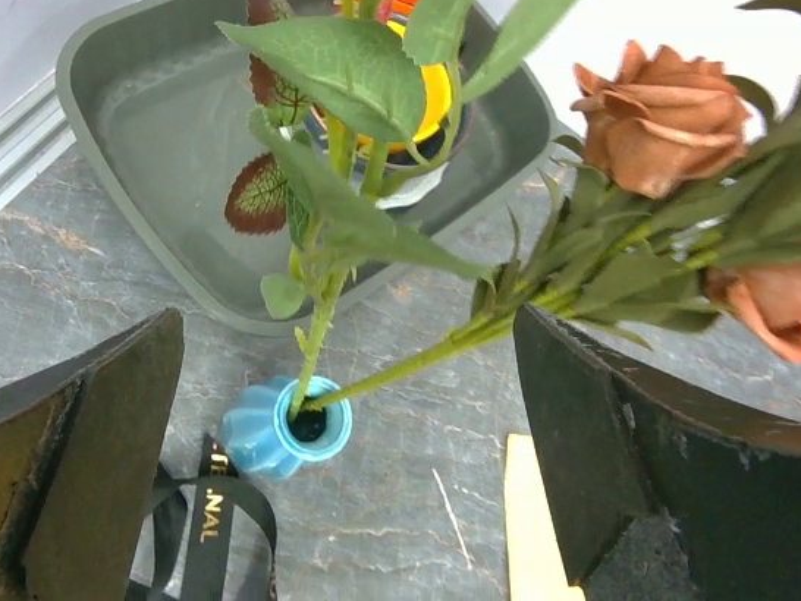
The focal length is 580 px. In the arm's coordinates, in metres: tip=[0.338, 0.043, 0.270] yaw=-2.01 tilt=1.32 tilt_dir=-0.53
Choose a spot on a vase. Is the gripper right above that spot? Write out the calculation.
Vase: pixel (266, 446)
Where the gripper would land: (232, 423)
Offset right in the picture ≈ 0.014 m
Offset up in the picture ≈ -0.015 m
Picture right, in the arm's axes = (cos(yaw), sin(yaw)) = (cos(-2.01), sin(-2.01)) = (-0.425, -0.905)
Picture up, in the arm's axes = (-sin(yaw), cos(yaw)) = (0.905, -0.425)
Move = offset right × picture right + offset up × picture up = 0.014 × (-0.425, -0.905) + (-0.015) × (0.905, -0.425) = (-0.020, -0.006) m
New position = tip + move = (0.338, 0.043) + (-0.020, -0.006) = (0.318, 0.037) m
Distance to move = √((-0.020)² + (-0.006)²) = 0.021 m
Lined up (within 0.02 m)? 0.021 ≥ 0.02, so no
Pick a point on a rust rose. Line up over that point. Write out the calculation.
Rust rose: pixel (666, 120)
Where the gripper would land: (232, 423)
Offset right in the picture ≈ 0.074 m
Offset up in the picture ≈ 0.049 m
Picture right, in the arm's axes = (cos(yaw), sin(yaw)) = (cos(-2.01), sin(-2.01)) = (-0.425, -0.905)
Picture up, in the arm's axes = (-sin(yaw), cos(yaw)) = (0.905, -0.425)
Move = offset right × picture right + offset up × picture up = 0.074 × (-0.425, -0.905) + 0.049 × (0.905, -0.425) = (0.013, -0.088) m
New position = tip + move = (0.338, 0.043) + (0.013, -0.088) = (0.351, -0.045) m
Distance to move = √(0.013² + (-0.088)²) = 0.089 m
Lined up before the move (within 0.02 m)? 0.089 ≥ 0.02, so no
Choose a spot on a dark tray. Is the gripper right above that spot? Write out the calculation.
Dark tray: pixel (151, 84)
Where the gripper would land: (232, 423)
Offset right in the picture ≈ -0.077 m
Offset up in the picture ≈ 0.255 m
Picture right, in the arm's axes = (cos(yaw), sin(yaw)) = (cos(-2.01), sin(-2.01)) = (-0.425, -0.905)
Picture up, in the arm's axes = (-sin(yaw), cos(yaw)) = (0.905, -0.425)
Move = offset right × picture right + offset up × picture up = -0.077 × (-0.425, -0.905) + 0.255 × (0.905, -0.425) = (0.264, -0.039) m
New position = tip + move = (0.338, 0.043) + (0.264, -0.039) = (0.602, 0.004) m
Distance to move = √(0.264² + (-0.039)²) = 0.267 m
Lined up (within 0.02 m)? 0.267 ≥ 0.02, so no
